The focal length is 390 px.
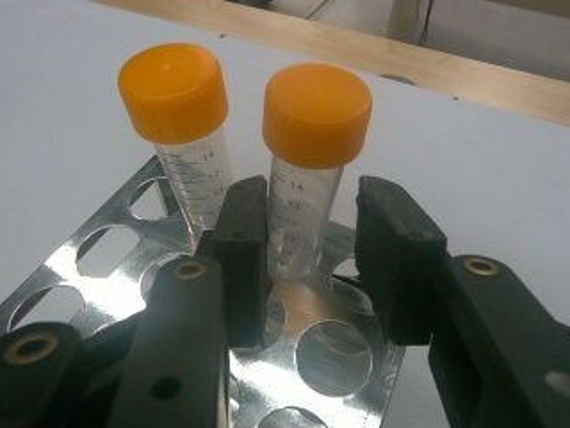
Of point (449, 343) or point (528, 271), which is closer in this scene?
point (449, 343)

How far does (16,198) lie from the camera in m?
0.222

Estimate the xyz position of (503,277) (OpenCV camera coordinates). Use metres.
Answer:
(0.039, 0.011, 0.070)

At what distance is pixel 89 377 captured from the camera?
0.203 feet

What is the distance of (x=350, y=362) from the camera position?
95 mm

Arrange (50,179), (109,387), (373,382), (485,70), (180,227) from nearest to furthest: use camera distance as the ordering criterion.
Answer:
(109,387)
(373,382)
(180,227)
(50,179)
(485,70)

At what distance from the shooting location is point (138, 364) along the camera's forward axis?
5.2 centimetres

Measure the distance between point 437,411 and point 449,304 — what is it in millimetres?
114

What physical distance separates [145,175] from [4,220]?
132 mm

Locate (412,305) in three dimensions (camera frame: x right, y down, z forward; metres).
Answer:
(0.026, 0.019, 0.079)

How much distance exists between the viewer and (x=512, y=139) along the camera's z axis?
0.860 ft

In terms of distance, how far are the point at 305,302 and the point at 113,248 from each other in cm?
6.1

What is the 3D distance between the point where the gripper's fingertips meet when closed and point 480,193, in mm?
161

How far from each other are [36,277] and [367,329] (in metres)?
0.093

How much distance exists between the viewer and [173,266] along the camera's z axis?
73 mm

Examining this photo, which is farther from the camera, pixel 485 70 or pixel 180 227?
pixel 485 70

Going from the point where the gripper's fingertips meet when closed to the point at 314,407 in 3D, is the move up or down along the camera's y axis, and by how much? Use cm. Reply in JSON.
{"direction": "down", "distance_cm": 3.8}

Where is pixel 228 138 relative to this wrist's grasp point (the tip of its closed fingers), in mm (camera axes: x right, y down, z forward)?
(-46, -57, 144)

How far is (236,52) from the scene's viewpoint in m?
0.324

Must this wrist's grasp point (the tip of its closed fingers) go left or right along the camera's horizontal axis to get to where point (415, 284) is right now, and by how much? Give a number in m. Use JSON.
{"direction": "right", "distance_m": 0.017}

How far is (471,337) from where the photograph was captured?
0.200ft

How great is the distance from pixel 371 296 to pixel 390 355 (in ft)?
0.047

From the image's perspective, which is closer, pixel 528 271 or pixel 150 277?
pixel 150 277

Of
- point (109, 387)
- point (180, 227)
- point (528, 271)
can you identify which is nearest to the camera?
point (109, 387)

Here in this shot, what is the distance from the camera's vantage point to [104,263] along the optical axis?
11.5cm

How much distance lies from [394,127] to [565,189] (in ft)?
0.362

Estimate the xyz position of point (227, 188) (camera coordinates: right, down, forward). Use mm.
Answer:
(-14, -6, 91)
